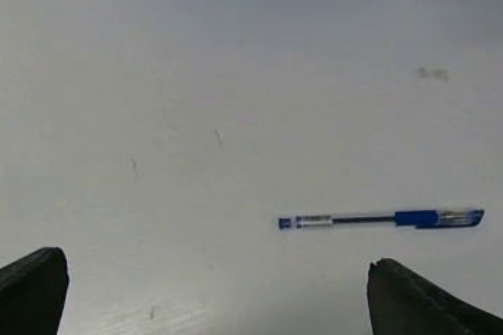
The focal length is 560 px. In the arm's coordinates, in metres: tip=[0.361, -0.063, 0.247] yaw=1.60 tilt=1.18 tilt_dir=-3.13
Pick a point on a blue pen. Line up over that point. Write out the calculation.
Blue pen: pixel (465, 216)
Where the gripper would land: (207, 331)
Gap right in the image ≈ 0.183 m
Gap up in the image ≈ 0.083 m
Image right, in the arm's axes = (cos(yaw), sin(yaw)) = (cos(1.60), sin(1.60)) = (-0.029, 1.000)
Image up, in the arm's axes = (-sin(yaw), cos(yaw)) = (-1.000, -0.029)
Move = gap right × image right + gap up × image up = 0.183 × (-0.029, 1.000) + 0.083 × (-1.000, -0.029) = (-0.088, 0.181) m
Target = tip + move = (0.361, -0.063) + (-0.088, 0.181) = (0.273, 0.118) m
Distance to move = √((-0.088)² + 0.181²) = 0.201 m
Lined up before moving (within 0.02 m)? 0.201 ≥ 0.02, so no
